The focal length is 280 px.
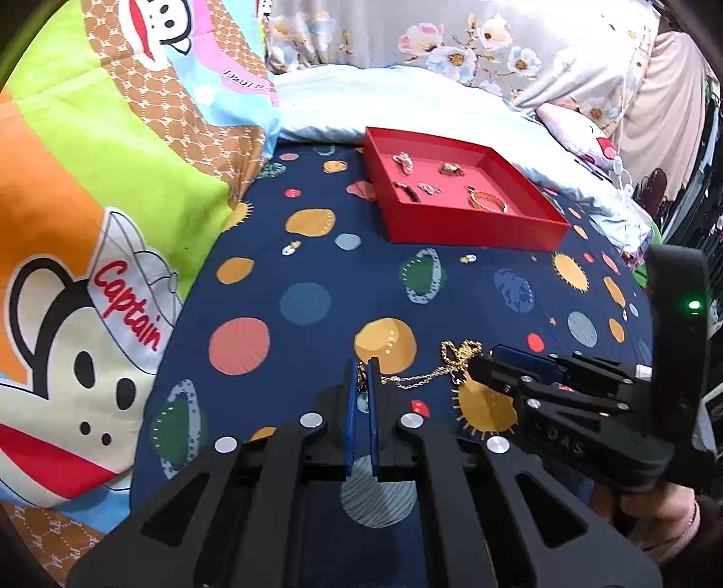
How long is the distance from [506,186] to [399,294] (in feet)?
1.05

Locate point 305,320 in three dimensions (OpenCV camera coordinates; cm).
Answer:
(-4.3, 2.0, 20.6)

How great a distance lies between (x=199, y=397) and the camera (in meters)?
0.15

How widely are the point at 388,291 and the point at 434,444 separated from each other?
6.89 inches

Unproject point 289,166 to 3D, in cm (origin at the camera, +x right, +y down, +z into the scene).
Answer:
(-10.7, -18.9, 37.2)

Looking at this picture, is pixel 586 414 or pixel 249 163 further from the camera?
pixel 249 163

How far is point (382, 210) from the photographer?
0.30 metres

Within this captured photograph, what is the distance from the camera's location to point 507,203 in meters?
0.38

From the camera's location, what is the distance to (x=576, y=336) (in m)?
0.23

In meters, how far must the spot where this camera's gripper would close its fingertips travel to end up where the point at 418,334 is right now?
0.09

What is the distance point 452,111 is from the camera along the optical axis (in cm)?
62.6

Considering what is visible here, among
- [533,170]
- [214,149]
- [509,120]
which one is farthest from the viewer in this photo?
[509,120]

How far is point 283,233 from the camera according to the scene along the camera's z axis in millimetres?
269

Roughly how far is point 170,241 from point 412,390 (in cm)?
21.7

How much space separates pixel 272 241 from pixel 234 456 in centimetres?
22.9

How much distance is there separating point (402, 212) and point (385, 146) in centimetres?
23.5

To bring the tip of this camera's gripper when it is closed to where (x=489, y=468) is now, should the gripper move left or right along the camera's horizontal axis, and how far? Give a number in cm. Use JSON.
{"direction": "right", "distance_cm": 3.3}

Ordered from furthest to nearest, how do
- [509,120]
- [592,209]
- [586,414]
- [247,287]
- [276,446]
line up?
[509,120] > [592,209] > [247,287] > [586,414] > [276,446]

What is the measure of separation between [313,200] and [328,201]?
1.7 cm

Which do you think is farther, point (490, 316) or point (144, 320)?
point (490, 316)

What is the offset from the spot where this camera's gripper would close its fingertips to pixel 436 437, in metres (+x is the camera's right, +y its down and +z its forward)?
(0.021, 0.004, -0.063)

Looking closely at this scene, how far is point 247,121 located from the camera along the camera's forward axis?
322mm

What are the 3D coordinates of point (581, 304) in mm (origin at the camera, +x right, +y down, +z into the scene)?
(268, 13, 260)

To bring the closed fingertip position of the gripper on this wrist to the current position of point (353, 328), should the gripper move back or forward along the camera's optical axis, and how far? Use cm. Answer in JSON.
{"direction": "forward", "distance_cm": 7.7}

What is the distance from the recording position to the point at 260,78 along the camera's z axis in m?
0.44

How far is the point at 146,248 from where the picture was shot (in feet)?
0.51
